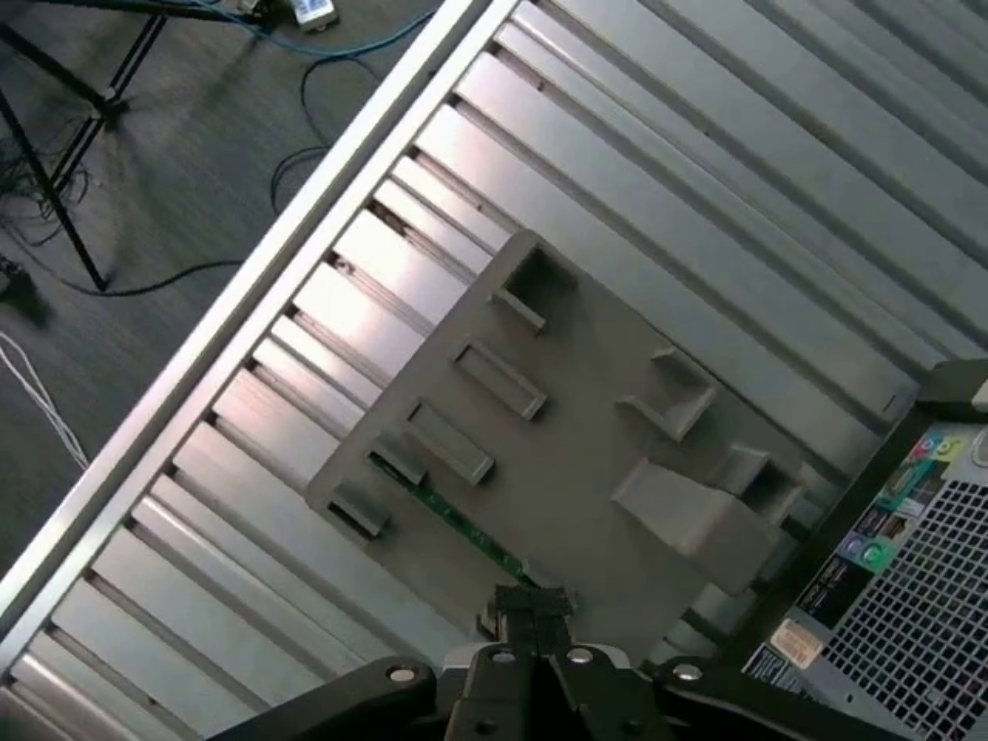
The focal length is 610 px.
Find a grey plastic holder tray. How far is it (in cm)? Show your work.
Location: (544, 389)
Edges: (412, 359), (696, 594)
Apparent span = √((696 − 412)² + (594 − 359)²) = 369 px
True span ≈ 21.5 cm
Depth = focal length × true span ÷ apparent span = 610 × 21.5 ÷ 369 = 35.5 cm
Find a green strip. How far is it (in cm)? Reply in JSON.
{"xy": [454, 517], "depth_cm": 33.9}
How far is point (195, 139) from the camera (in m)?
1.189
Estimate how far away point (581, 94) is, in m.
0.363
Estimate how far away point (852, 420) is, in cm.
36.0
